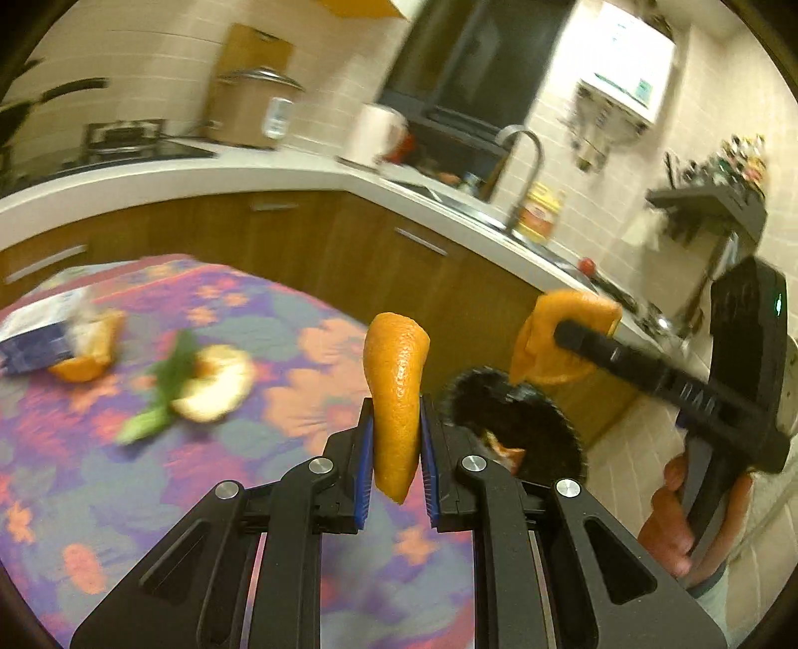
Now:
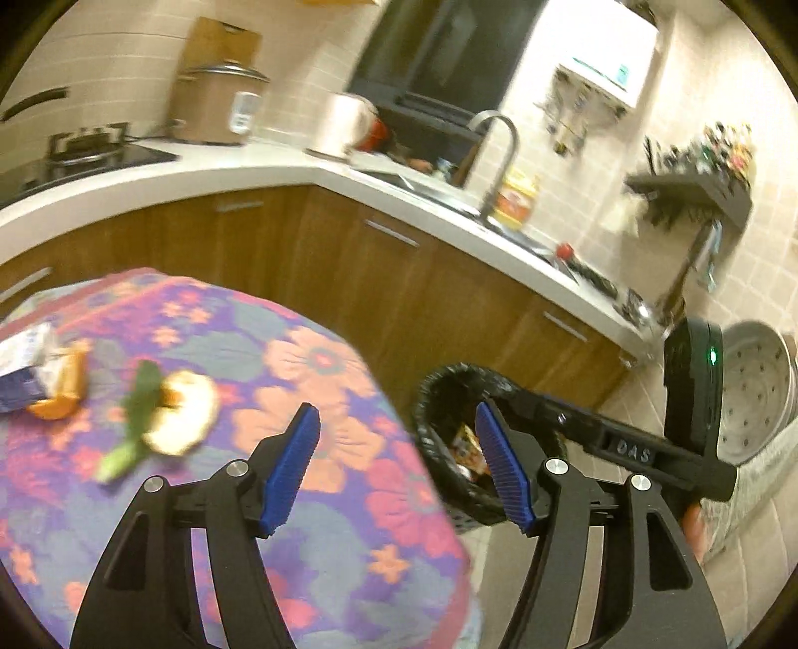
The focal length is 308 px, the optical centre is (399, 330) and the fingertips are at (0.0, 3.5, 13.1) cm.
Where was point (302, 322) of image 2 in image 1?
[336, 314]
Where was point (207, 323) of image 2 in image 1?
[243, 307]
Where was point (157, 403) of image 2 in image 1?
[189, 374]
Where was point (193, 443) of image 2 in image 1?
[223, 413]
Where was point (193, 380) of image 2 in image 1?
[227, 356]
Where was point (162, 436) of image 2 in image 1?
[192, 405]
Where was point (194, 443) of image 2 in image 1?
[224, 413]
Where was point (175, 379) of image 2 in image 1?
[209, 354]
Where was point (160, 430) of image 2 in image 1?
[190, 399]
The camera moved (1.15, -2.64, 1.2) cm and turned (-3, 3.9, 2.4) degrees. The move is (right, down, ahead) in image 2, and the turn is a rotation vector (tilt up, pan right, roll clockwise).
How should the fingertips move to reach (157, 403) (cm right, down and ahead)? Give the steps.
Same point in image 1: (189, 374)
Lens distortion: too large to triangulate
Estimated depth: about 17.9 cm
Right of the camera: about -18.8 cm
Down from the camera: about 5.7 cm
From the fingertips = (right, down, depth) - fingertips = (-18.8, 5.7, 17.9) - (0.0, 3.5, 13.1) = (-18.8, 2.2, 4.8) cm
Would the fingertips close on that exact spot? no
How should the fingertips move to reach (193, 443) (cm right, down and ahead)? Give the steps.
Same point in image 1: (223, 413)
Lens distortion: too large to triangulate
Estimated depth: about 17.8 cm
Right of the camera: about -15.2 cm
Down from the camera: about 8.3 cm
From the fingertips = (right, down, depth) - fingertips = (-15.2, 8.3, 17.8) - (0.0, 3.5, 13.1) = (-15.2, 4.8, 4.7) cm
Would the fingertips close on that exact spot? no
